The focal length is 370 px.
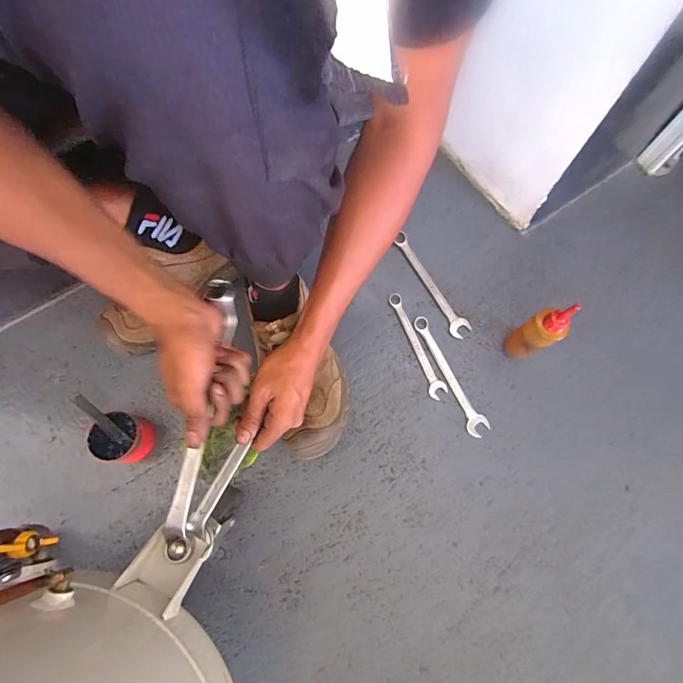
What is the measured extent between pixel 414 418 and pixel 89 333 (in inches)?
20.39

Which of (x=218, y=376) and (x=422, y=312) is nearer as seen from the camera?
(x=218, y=376)

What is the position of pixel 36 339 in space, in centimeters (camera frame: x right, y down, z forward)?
(-46.9, -0.2, 59.1)

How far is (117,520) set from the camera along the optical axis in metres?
0.496

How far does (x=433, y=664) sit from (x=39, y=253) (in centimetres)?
61.3

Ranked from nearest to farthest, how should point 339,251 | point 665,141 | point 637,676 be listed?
point 339,251
point 637,676
point 665,141

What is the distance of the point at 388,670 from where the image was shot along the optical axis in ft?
1.427

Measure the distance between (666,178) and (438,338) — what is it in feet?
1.693

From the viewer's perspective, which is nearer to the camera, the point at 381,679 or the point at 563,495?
the point at 381,679

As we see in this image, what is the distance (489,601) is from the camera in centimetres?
45.6

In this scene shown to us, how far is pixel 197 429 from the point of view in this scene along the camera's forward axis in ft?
1.246

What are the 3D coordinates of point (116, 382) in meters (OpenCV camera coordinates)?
(-0.337, 0.063, 0.567)

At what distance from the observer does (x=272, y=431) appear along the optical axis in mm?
425

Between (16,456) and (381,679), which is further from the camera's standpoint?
(16,456)

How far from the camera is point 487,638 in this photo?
1.453ft

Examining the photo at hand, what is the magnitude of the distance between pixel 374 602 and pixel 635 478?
40.0cm

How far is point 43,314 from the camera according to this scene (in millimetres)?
601

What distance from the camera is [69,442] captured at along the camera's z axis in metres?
0.534

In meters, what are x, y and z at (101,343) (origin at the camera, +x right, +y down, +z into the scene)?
(-0.371, 0.005, 0.590)

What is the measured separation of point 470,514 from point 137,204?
1.887 ft

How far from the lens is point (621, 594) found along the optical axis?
463 millimetres

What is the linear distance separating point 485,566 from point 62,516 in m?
0.568

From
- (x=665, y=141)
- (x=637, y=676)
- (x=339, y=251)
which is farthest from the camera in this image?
(x=665, y=141)
